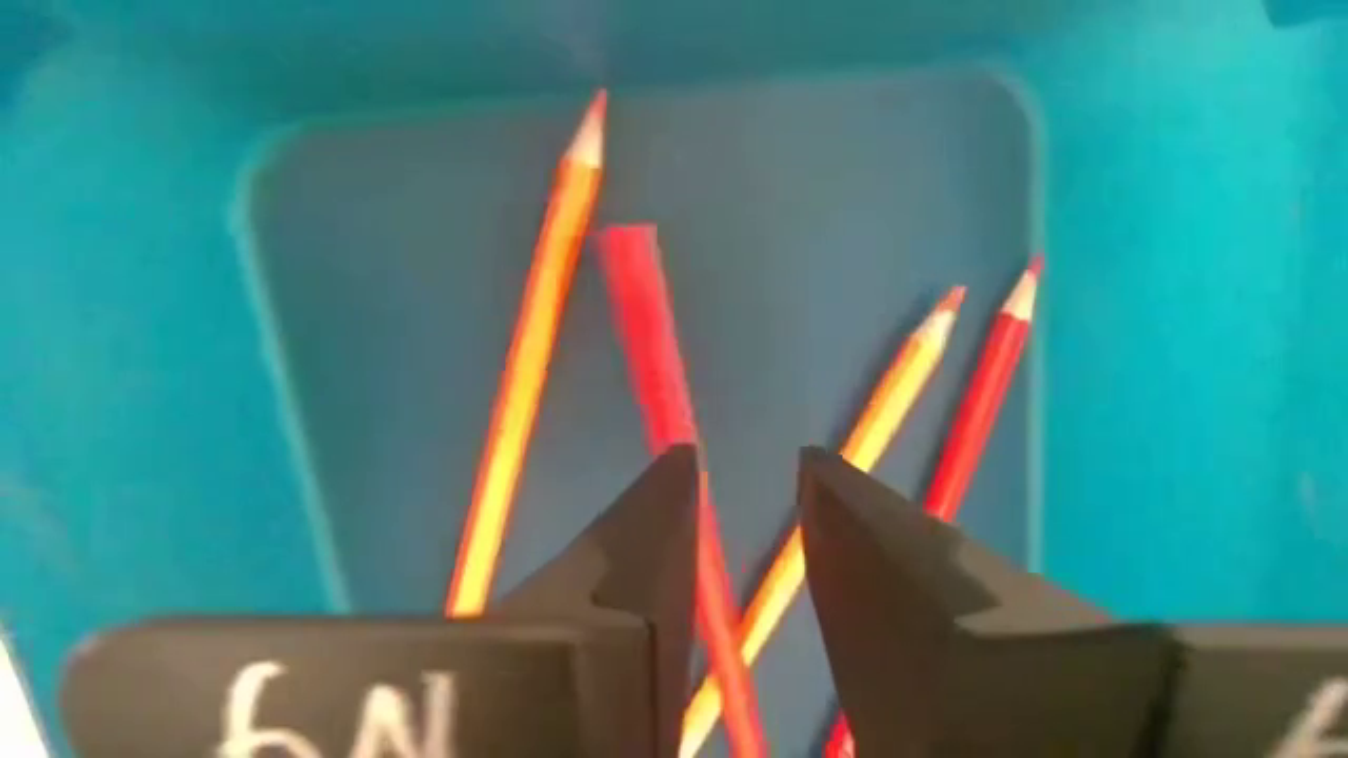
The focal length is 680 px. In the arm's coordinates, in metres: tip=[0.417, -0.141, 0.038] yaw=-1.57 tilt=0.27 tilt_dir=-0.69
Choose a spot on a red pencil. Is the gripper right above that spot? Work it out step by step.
Red pencil: at (643, 316)
Spot straight below the gripper: (685, 433)
Error right in the image ~ -0.009 m
Error up in the image ~ 0.026 m
Image right, in the arm's axes = (cos(yaw), sin(yaw)) = (cos(-1.57), sin(-1.57)) = (0.001, -1.000)
Image up, in the arm's axes = (-sin(yaw), cos(yaw)) = (1.000, 0.001)
Move = error right * image right + error up * image up = -0.009 * (0.001, -1.000) + 0.026 * (1.000, 0.001) = (0.026, 0.009) m
New position = tip + move = (0.417, -0.141) + (0.026, 0.009) = (0.443, -0.132) m
Length of the move = sqrt(0.026**2 + 0.009**2) = 0.028 m
Lined up (within 0.02 m)? 0.028 >= 0.02, so no
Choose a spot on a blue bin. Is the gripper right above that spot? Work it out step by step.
Blue bin: at (127, 316)
Spot straight below the gripper: (685, 433)
Error right in the image ~ -0.087 m
Error up in the image ~ 0.029 m
Image right, in the arm's axes = (cos(yaw), sin(yaw)) = (cos(-1.57), sin(-1.57)) = (0.001, -1.000)
Image up, in the arm's axes = (-sin(yaw), cos(yaw)) = (1.000, 0.001)
Move = error right * image right + error up * image up = -0.087 * (0.001, -1.000) + 0.029 * (1.000, 0.001) = (0.029, 0.087) m
New position = tip + move = (0.417, -0.141) + (0.029, 0.087) = (0.446, -0.054) m
Length of the move = sqrt(0.029**2 + 0.087**2) = 0.092 m
Lined up (within 0.02 m)? 0.092 >= 0.02, so no
